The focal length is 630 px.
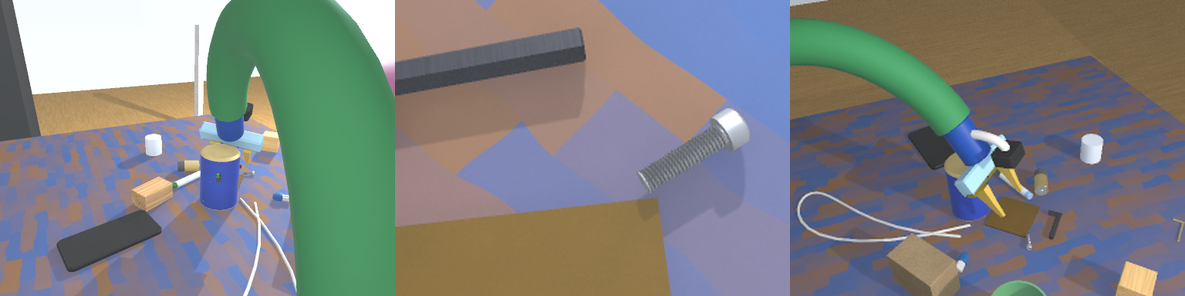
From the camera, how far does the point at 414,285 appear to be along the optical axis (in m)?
0.145

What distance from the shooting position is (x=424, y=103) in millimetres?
161

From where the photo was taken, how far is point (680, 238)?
0.149 m

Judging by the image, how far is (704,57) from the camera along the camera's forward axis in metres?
0.161

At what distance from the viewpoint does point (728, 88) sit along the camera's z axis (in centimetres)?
15.9

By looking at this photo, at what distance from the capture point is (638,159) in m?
0.155
